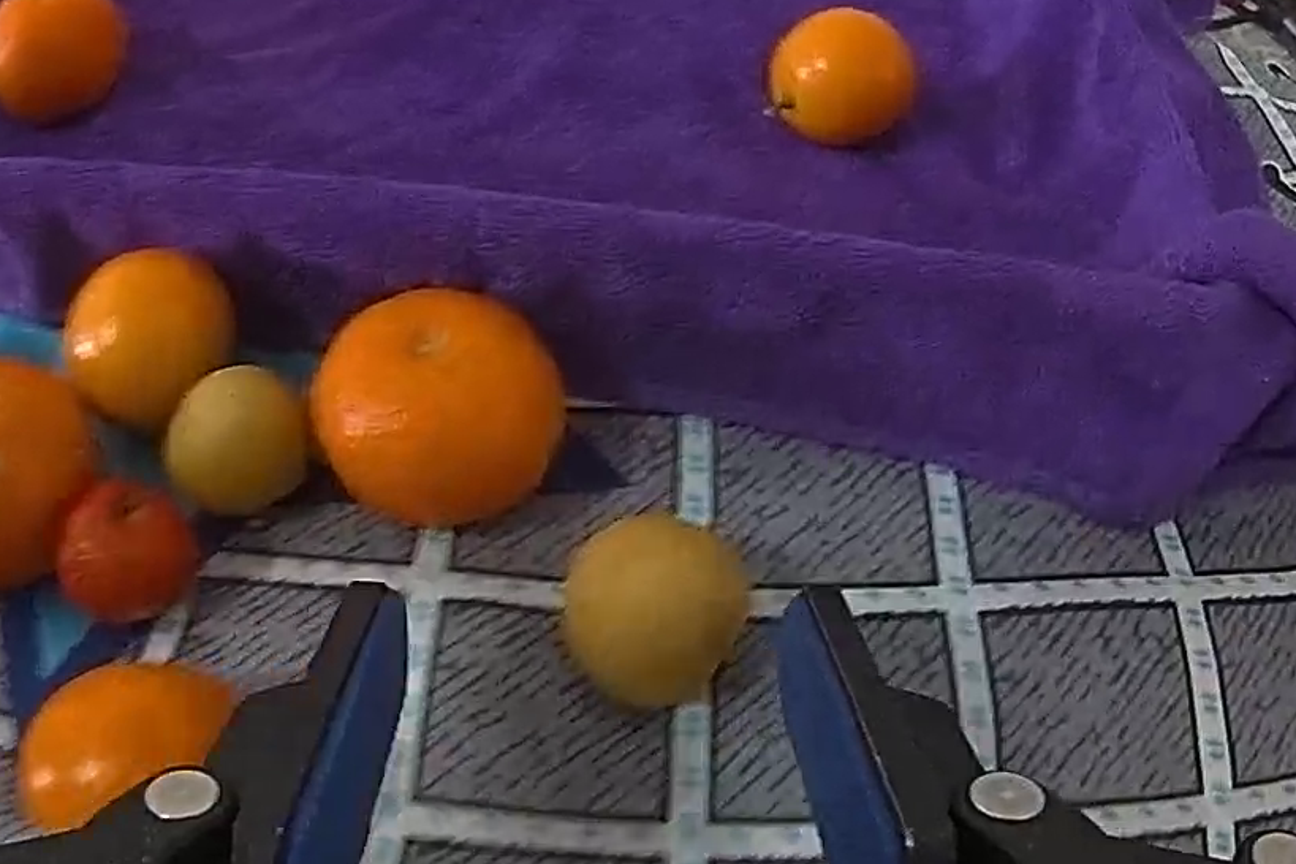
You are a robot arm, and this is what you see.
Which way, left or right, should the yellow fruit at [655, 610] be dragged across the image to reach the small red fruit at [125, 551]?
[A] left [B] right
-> A
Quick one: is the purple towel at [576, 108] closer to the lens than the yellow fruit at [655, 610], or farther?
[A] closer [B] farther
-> B
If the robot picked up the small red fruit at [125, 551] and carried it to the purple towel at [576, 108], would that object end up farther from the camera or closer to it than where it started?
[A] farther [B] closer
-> A
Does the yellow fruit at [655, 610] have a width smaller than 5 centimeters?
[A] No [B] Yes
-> B
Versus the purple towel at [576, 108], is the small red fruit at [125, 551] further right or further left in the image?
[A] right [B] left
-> B
